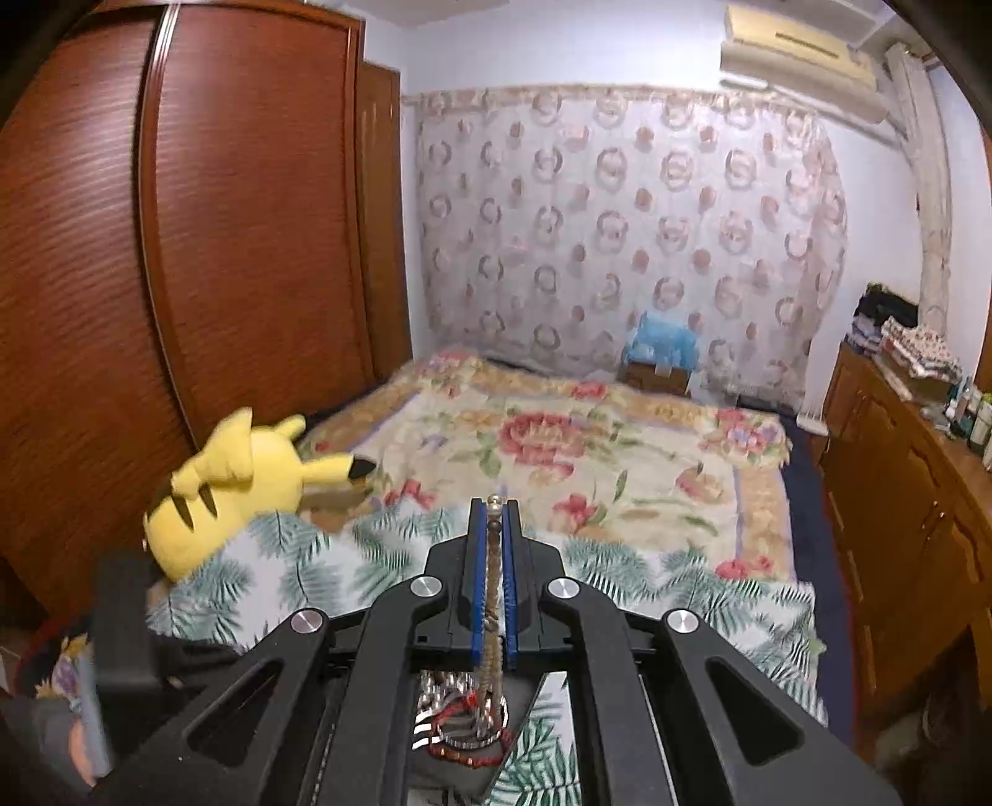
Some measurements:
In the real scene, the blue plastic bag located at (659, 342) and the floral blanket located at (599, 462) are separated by 105.6 cm, point to point.
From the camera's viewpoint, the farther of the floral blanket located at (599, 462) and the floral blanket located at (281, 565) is the floral blanket located at (599, 462).
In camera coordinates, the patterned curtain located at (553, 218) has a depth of 173.7 cm.
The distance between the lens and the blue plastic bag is 175.1 cm.
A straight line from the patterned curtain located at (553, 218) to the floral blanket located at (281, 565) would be 189.2 cm long.
